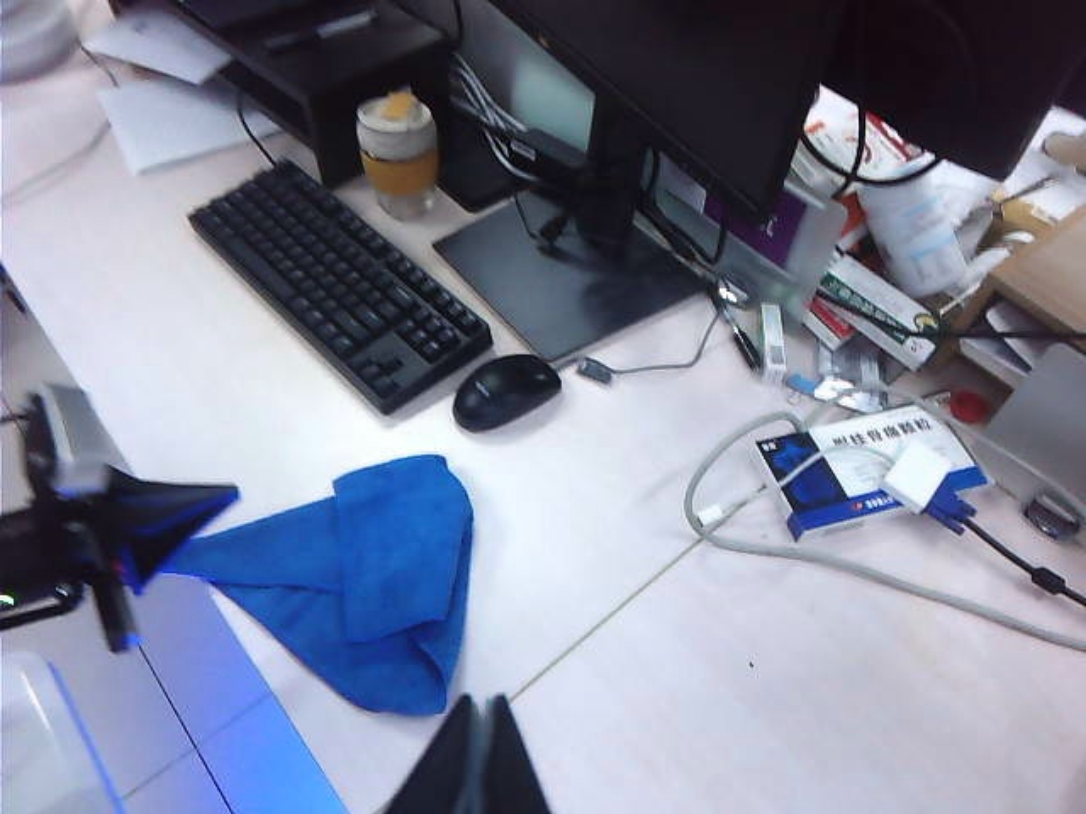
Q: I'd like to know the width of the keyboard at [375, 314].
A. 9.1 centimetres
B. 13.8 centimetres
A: B
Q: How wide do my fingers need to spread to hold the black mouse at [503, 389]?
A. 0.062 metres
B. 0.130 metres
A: A
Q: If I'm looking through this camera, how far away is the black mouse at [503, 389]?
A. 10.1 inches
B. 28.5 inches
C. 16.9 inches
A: B
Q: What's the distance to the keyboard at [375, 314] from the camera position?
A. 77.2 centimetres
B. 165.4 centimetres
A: A
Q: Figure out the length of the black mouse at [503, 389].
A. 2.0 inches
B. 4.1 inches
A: B
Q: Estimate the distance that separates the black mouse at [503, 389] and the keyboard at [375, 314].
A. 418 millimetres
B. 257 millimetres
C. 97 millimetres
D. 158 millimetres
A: D
